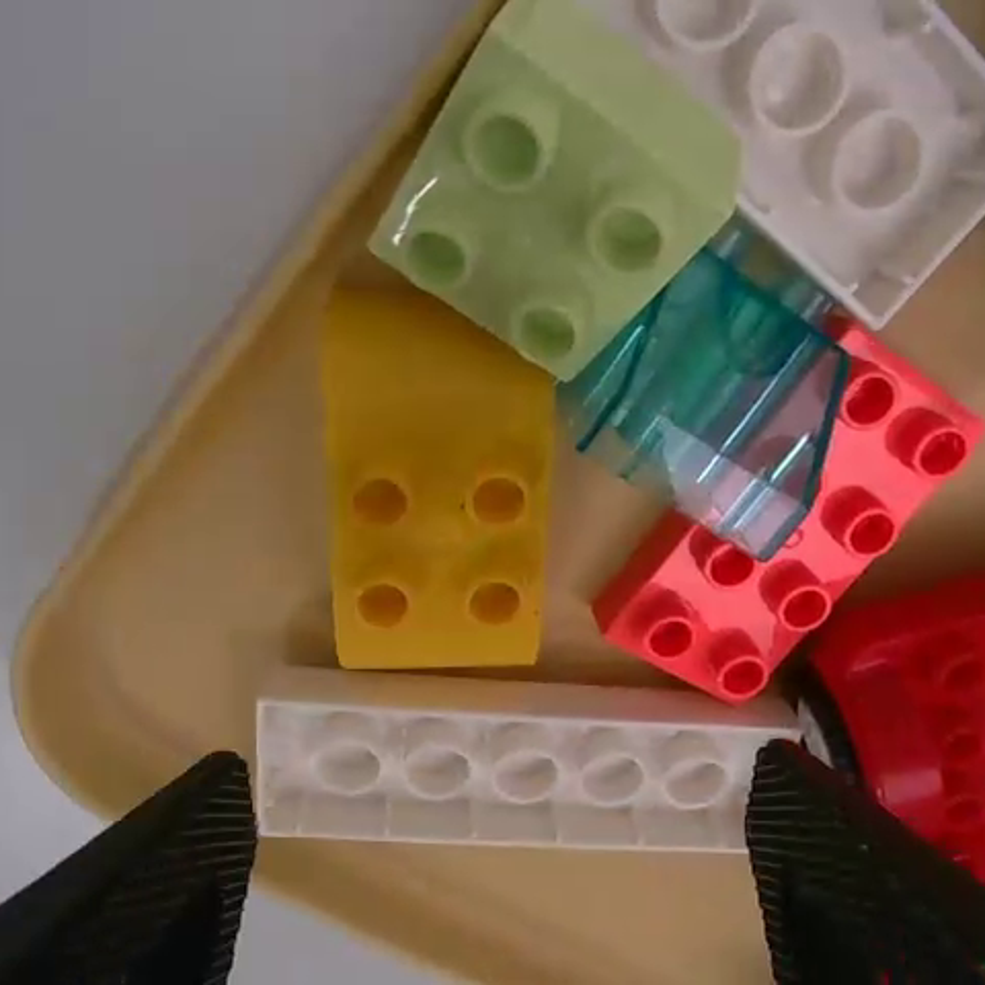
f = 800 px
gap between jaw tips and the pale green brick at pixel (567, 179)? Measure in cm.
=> That's about 7.3 cm.
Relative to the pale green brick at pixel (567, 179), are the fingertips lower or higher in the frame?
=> The fingertips are lower in the frame.
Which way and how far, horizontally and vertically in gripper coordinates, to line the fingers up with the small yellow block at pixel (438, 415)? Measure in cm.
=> Move 0.9 cm left and 3.3 cm up.
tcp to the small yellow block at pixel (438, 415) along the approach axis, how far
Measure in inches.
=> Approximately 1.5 in.
